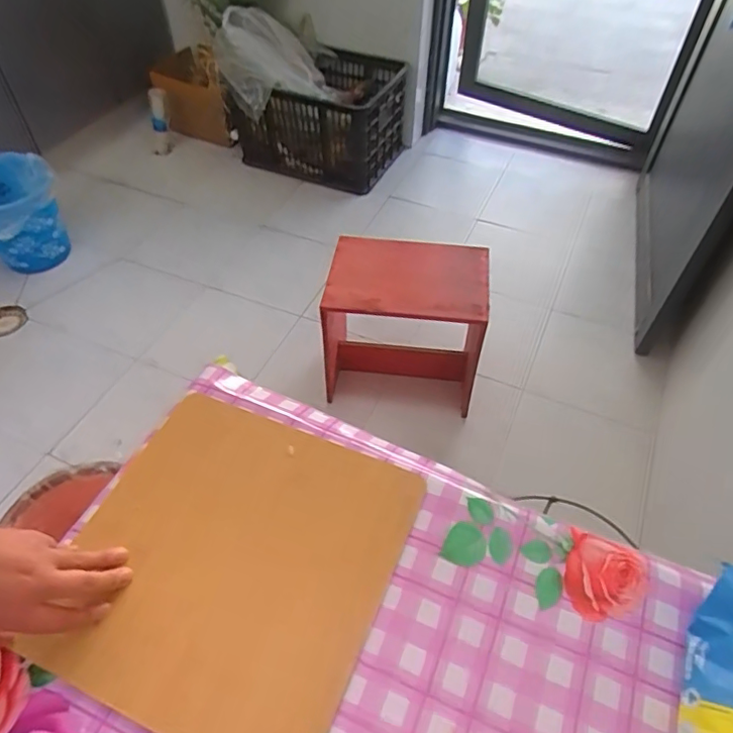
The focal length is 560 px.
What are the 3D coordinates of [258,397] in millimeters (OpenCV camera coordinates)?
(-127, 36, 667)

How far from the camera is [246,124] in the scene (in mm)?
1790

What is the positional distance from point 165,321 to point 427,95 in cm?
108.5

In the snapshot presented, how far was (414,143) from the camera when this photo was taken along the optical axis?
207.8 cm

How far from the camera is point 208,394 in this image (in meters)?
0.66

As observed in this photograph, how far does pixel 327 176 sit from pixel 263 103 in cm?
30.0

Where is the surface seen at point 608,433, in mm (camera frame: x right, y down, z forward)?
(610, 169, 1423)

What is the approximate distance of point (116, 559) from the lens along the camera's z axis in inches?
20.61

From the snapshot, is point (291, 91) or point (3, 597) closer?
point (3, 597)

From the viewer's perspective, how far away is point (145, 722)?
447 millimetres

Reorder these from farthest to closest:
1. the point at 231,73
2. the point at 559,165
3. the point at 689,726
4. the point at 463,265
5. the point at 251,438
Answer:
the point at 559,165 > the point at 231,73 > the point at 463,265 > the point at 251,438 > the point at 689,726

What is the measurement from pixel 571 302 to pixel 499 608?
1.21m

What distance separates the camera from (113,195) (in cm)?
175.4

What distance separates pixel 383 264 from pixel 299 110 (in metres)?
0.76

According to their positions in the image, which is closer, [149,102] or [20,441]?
[20,441]

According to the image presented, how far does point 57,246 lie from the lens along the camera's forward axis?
1.57m

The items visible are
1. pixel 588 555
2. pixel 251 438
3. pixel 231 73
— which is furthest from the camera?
pixel 231 73

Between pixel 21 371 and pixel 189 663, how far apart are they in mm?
1209

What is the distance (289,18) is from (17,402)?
1390 millimetres

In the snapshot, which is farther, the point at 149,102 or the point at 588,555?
the point at 149,102

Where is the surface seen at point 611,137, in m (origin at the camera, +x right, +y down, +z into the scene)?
(0.941, -0.879, 2.167)

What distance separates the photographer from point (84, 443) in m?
1.32

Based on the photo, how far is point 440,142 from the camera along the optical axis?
214.4 cm
